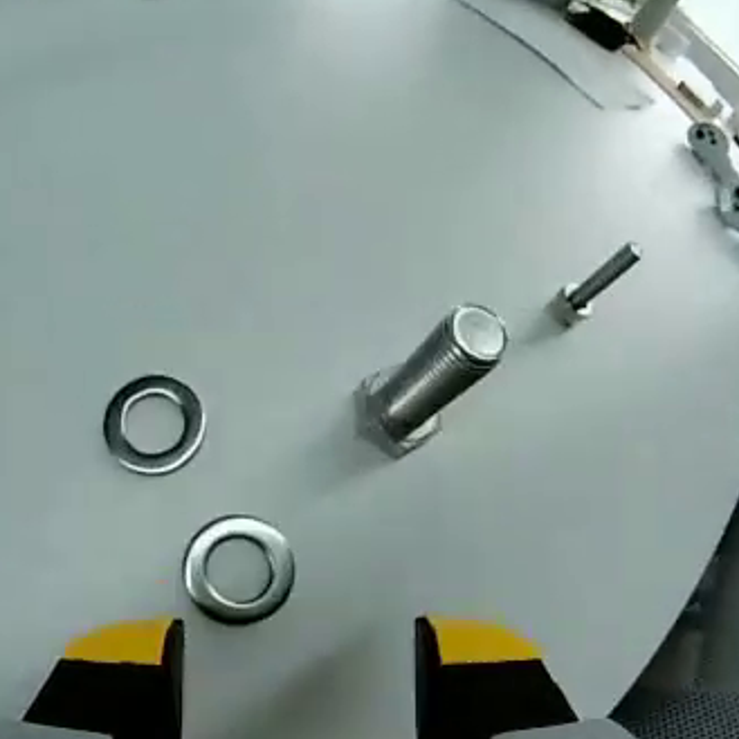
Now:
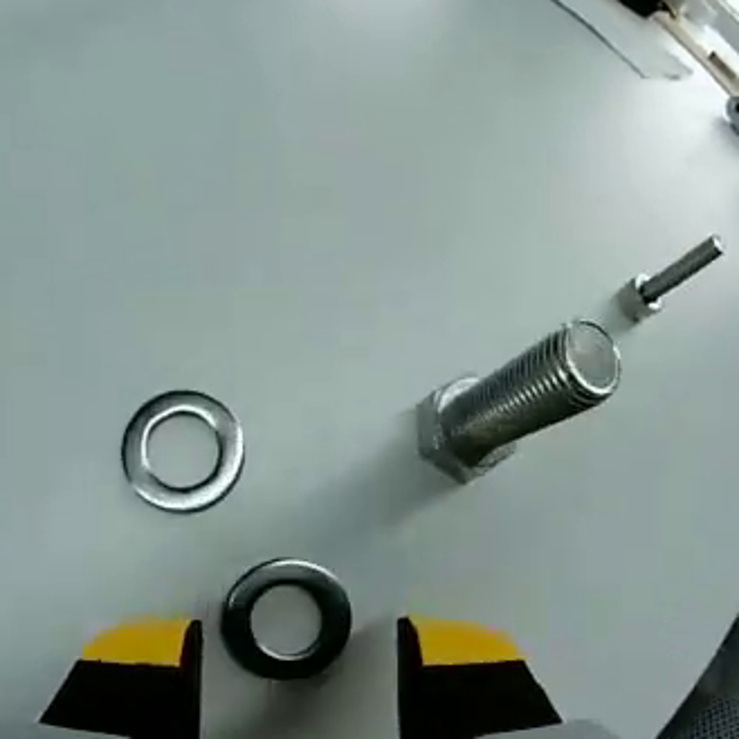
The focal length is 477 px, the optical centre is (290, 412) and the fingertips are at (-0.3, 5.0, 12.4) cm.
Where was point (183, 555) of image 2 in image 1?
[152, 513]
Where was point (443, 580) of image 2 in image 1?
[383, 546]
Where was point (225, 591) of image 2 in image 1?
[185, 545]
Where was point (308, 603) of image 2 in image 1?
[257, 555]
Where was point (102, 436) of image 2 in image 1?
[87, 412]
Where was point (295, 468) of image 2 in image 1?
[251, 439]
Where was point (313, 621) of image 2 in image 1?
[261, 571]
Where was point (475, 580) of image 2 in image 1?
[411, 545]
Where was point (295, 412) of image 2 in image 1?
[252, 394]
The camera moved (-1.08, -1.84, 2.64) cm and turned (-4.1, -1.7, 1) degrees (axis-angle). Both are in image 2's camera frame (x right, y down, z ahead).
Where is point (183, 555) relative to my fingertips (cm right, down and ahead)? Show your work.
Same point in image 1: (152, 513)
Lens distortion: small
Corrected for the turn = (152, 513) rotated by (4.1, 1.7, -1) degrees = (170, 479)
Disparity in y = 479 - 555 = -76 px
Pixels from centre = 479 - 412 = 67 px
Depth = (focal length * move down - pixels from centre * move ahead) / disparity = (477 * (-1.84) - 67 * 2.64) / (-76) = (-877.68 - 176.88) / (-76) = -1054.56 / (-76) = 13.9 cm
Right of the camera: about -3.3 cm
Down from the camera: about 4.4 cm
From the fingertips = (right, down, depth) - fingertips = (-3.3, 4.4, 13.9) - (-0.3, 5.0, 12.4) = (-3.0, -0.6, 1.5) cm
Between the fingers? maybe
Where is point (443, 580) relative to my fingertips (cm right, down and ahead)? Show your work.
Same point in image 1: (383, 546)
Lens distortion: too large to triangulate
Estimated depth: about 13.8 cm
Right of the camera: about 4.8 cm
Down from the camera: about 5.3 cm
From the fingertips = (right, down, depth) - fingertips = (4.8, 5.3, 13.8) - (-0.3, 5.0, 12.4) = (5.1, 0.3, 1.4) cm
Between the fingers? no
